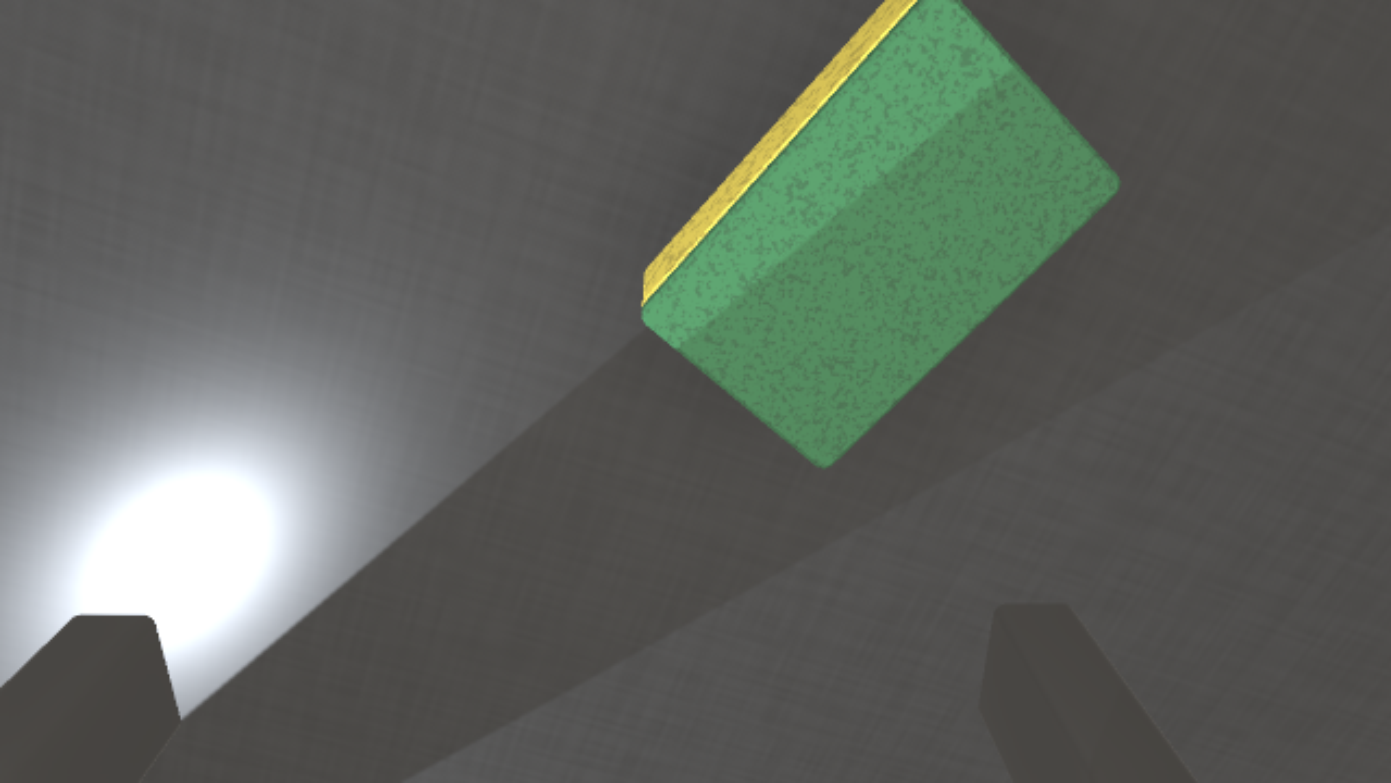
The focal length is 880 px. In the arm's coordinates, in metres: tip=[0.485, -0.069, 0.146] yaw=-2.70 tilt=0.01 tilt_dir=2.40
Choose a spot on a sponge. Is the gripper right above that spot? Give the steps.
Sponge: at (874, 227)
Going straight down, the gripper lands at: (623, 339)
Gap right in the image: about 0.052 m
Gap up in the image: about 0.035 m
Image right, in the arm's axes = (cos(yaw), sin(yaw)) = (cos(-2.70), sin(-2.70)) = (-0.904, -0.427)
Image up, in the arm's axes = (-sin(yaw), cos(yaw)) = (0.427, -0.904)
Move = gap right * image right + gap up * image up = 0.052 * (-0.904, -0.427) + 0.035 * (0.427, -0.904) = (-0.032, -0.054) m
Target = tip + move = (0.485, -0.069) + (-0.032, -0.054) = (0.453, -0.123) m
Distance to move = sqrt((-0.032)^2 + (-0.054)^2) = 0.063 m
Lined up (within 0.02 m)? 0.063 >= 0.02, so no
